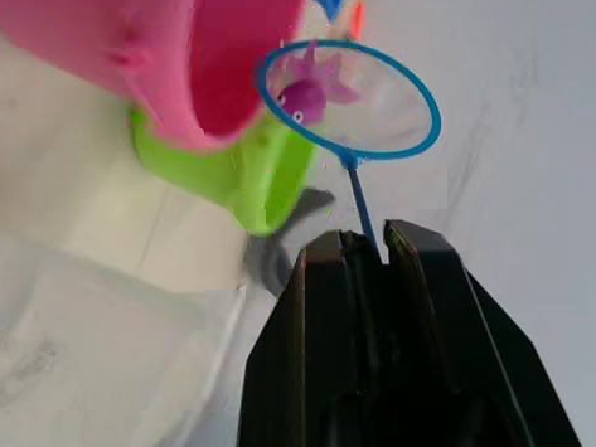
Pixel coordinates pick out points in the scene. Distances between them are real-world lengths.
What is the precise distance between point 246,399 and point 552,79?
711 millimetres

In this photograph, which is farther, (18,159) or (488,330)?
(18,159)

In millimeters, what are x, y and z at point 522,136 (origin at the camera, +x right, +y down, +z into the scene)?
(312, -121, 664)

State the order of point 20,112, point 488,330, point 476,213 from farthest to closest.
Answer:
point 476,213, point 20,112, point 488,330

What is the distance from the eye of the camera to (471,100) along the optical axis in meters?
0.672

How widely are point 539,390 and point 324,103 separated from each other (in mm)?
153

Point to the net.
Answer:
[350,101]

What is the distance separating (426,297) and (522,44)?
2.272 feet

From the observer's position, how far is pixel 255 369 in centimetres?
6.5

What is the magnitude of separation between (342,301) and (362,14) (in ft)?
2.267

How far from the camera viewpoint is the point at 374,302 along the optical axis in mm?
72

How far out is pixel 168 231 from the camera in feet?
1.321

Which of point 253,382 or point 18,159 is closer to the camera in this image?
point 253,382

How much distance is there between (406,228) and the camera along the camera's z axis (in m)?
0.082

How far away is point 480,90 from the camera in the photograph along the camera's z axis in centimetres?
66.7

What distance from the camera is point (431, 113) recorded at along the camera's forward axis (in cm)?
20.1

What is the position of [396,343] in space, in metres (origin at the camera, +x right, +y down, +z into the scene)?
(0.014, 0.017, 0.067)

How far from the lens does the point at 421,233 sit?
3.13 inches

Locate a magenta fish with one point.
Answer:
(305,96)
